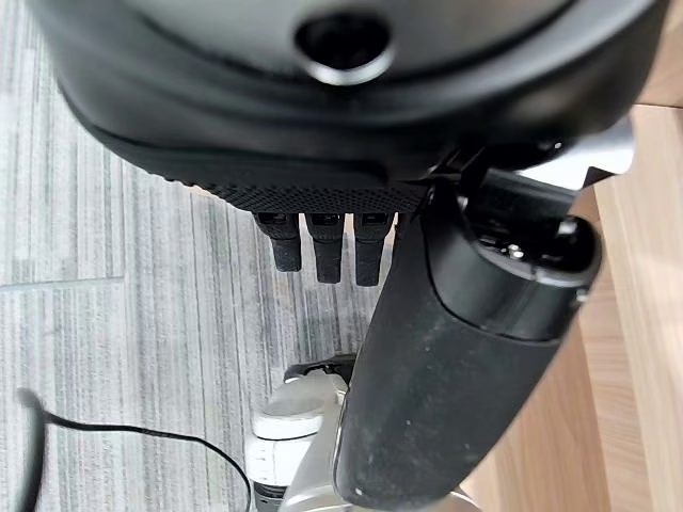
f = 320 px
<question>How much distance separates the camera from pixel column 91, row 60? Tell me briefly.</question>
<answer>Its depth is about 43 mm.</answer>
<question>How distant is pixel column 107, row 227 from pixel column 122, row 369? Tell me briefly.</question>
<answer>I get 257 mm.</answer>
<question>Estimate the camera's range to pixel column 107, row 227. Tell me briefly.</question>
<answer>It's roughly 592 mm from the lens.</answer>
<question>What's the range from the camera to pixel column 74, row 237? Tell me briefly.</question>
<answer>The camera is 578 mm from pixel column 74, row 237.</answer>
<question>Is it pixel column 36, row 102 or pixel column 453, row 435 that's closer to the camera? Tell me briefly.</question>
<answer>Pixel column 453, row 435 is closer.</answer>
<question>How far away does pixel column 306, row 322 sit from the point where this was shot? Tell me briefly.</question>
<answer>Maybe 644 mm.</answer>
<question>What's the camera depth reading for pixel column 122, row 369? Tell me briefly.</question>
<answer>Roughly 565 mm from the viewpoint.</answer>
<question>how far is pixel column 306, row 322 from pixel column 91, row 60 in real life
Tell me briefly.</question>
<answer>About 620 mm, straight-line.</answer>
